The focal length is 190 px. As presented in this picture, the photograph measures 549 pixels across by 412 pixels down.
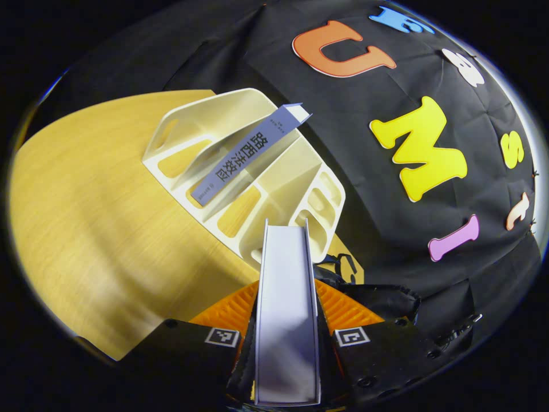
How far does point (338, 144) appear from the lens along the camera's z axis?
510mm

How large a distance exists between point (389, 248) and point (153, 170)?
0.876m

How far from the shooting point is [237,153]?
0.728ft

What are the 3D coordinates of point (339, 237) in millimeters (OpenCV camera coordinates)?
(277, 152, 729)

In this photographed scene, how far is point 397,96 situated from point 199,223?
2.152 ft

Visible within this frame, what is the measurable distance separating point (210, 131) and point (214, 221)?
22.9 centimetres

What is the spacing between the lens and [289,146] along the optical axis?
0.336 meters

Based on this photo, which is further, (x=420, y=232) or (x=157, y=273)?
(x=420, y=232)

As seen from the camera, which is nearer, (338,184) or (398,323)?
(398,323)

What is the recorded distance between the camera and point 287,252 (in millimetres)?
135

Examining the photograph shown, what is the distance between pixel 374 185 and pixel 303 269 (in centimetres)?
54.9

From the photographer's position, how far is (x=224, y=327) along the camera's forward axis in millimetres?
73

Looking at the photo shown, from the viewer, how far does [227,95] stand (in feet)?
0.850

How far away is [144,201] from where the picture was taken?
238 millimetres

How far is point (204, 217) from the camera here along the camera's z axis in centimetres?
31.1

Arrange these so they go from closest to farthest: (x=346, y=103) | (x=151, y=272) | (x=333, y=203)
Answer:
1. (x=151, y=272)
2. (x=333, y=203)
3. (x=346, y=103)

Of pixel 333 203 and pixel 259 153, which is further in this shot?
pixel 333 203

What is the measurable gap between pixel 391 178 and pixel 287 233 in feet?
1.788

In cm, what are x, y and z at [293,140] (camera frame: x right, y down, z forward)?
(3.7, -15.6, 35.5)

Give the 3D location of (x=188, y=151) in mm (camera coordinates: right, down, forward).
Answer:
(-179, -126, 328)

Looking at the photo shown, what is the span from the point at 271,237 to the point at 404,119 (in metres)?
0.574

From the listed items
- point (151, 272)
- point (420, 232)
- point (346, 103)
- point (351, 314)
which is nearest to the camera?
point (351, 314)

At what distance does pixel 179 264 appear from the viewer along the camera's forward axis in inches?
9.42
